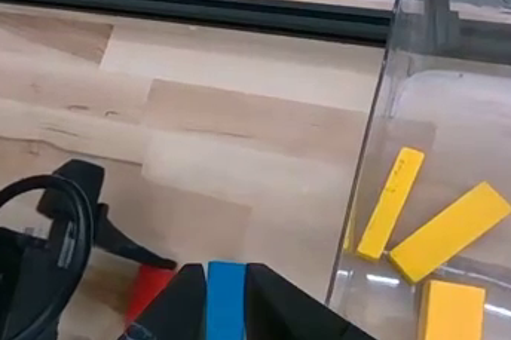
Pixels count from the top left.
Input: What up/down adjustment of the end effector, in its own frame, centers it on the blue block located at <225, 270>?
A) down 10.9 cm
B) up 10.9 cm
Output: A
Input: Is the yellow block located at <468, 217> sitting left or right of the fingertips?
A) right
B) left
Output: A
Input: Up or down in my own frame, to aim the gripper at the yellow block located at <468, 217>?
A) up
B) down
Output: B
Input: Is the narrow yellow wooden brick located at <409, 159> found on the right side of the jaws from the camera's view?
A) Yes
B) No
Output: A
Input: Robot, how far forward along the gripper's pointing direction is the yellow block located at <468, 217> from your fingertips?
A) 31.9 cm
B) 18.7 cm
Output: B
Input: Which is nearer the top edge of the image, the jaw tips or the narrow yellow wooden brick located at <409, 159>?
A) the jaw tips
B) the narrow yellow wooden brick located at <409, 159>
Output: B
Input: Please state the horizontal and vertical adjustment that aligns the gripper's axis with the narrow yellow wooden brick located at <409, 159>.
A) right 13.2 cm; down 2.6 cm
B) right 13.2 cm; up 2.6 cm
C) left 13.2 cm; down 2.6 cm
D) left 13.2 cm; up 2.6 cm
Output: A
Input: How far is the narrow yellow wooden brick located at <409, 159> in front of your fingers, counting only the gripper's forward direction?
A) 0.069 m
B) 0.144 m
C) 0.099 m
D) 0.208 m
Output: D
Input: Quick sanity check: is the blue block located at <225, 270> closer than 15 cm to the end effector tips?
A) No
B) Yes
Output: A
